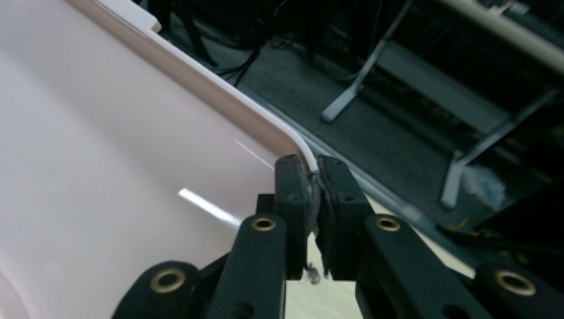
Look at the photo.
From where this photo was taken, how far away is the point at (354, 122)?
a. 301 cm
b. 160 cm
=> b. 160 cm
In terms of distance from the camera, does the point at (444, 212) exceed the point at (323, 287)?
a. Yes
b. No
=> a. Yes
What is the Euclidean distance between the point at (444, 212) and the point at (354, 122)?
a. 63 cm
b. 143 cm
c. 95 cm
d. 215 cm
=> a. 63 cm
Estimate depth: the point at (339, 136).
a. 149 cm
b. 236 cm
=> a. 149 cm
